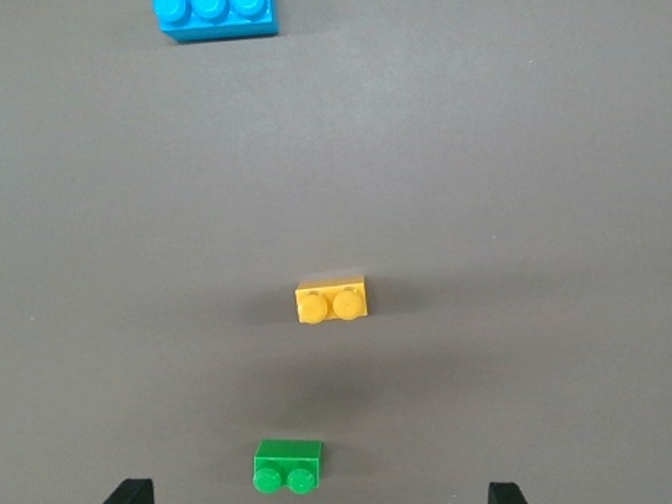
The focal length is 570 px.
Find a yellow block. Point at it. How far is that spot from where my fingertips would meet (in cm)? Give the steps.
Where the fingertips would meet: at (324, 495), depth ≈ 16.4 cm
Yellow block: at (327, 300), depth ≈ 51.8 cm
Forward = object depth − fingertip depth = 51.8 − 16.4 = 35.4 cm
Right of the fingertips ≈ -1.8 cm
Down from the fingertips ≈ -4.5 cm
Distance = √(forward² + right² + down²) = √(35.4² + (-1.8)² + (-4.5)²) = 35.7 cm
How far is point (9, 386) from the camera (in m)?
0.569
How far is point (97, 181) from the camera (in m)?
0.528
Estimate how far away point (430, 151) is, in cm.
52.2
